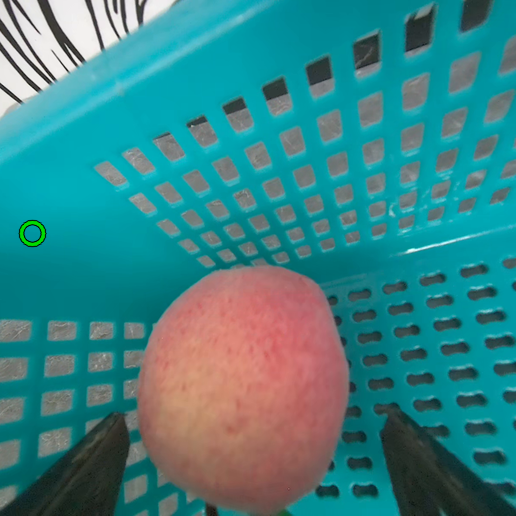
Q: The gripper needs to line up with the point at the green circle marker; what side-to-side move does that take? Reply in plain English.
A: Roughly 6.8 cm left.
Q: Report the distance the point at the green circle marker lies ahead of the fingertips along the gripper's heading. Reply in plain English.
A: That'd be 2.0 cm.
